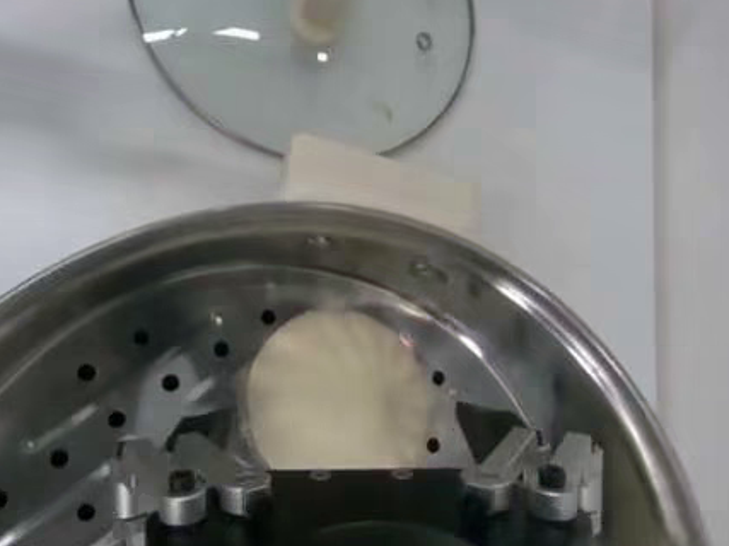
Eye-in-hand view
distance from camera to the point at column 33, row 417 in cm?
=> around 20.4 cm
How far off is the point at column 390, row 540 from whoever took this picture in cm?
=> around 13.3 cm
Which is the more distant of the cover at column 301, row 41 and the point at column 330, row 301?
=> the cover at column 301, row 41
